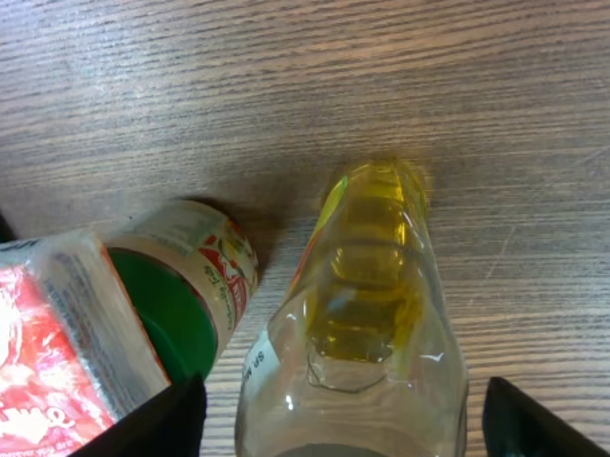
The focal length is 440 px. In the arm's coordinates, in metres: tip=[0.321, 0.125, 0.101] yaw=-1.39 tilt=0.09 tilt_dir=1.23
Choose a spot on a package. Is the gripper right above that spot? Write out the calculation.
Package: at (40, 366)
Spot straight below the gripper: (364, 223)
Offset right in the image ~ -0.073 m
Offset up in the image ~ 0.000 m
Image right, in the arm's axes = (cos(yaw), sin(yaw)) = (cos(-1.39), sin(-1.39)) = (0.180, -0.984)
Image up, in the arm's axes = (-sin(yaw), cos(yaw)) = (0.984, 0.180)
Move = offset right * image right + offset up * image up = -0.073 * (0.180, -0.984) + 0.000 * (0.984, 0.180) = (-0.013, 0.072) m
Target = tip + move = (0.321, 0.125) + (-0.013, 0.072) = (0.308, 0.197) m
Distance to move = sqrt((-0.013)**2 + 0.072**2) = 0.073 m
Lined up (within 0.02 m)? 0.073 >= 0.02, so no
